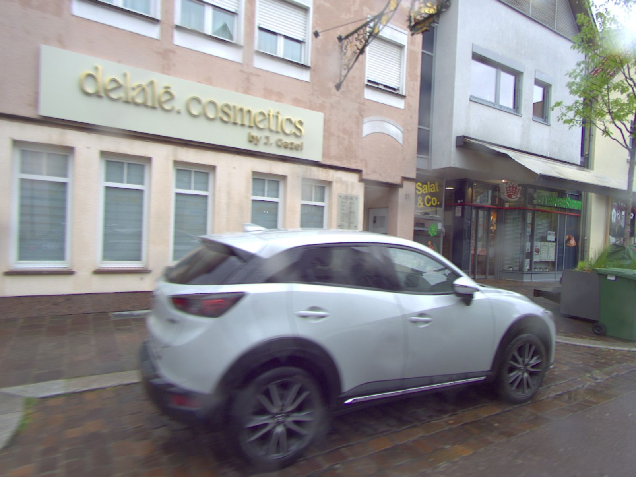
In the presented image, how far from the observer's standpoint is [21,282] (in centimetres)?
578

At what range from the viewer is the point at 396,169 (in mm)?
9704

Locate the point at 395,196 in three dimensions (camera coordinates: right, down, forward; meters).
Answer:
(1.94, -1.01, 9.79)

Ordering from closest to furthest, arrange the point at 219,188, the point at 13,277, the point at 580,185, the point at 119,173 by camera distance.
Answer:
the point at 13,277 → the point at 119,173 → the point at 219,188 → the point at 580,185

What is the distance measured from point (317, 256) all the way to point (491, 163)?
9534 mm

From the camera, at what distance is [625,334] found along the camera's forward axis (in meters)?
6.11

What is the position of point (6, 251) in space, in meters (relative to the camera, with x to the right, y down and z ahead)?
(-4.65, 0.18, 5.81)

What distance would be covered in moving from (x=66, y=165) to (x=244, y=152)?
2949mm

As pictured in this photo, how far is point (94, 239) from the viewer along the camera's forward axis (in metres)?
6.38

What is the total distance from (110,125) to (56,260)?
2238mm

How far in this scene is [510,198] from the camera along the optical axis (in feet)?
42.0

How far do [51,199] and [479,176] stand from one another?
10.9 meters

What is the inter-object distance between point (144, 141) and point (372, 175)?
5.04 metres

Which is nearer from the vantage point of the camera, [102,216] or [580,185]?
[102,216]

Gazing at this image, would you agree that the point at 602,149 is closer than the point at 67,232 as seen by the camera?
No

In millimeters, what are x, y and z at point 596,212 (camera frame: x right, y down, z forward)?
(10004, -902, 14131)

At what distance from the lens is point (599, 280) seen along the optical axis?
20.8ft

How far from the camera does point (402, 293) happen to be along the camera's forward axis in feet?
10.1

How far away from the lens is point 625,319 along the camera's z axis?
6125 millimetres

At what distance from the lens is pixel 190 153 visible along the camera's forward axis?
7040 mm

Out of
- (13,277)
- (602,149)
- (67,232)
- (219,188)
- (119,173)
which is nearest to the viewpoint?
(13,277)

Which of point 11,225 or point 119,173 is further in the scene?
point 119,173

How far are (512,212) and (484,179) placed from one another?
5.08 ft
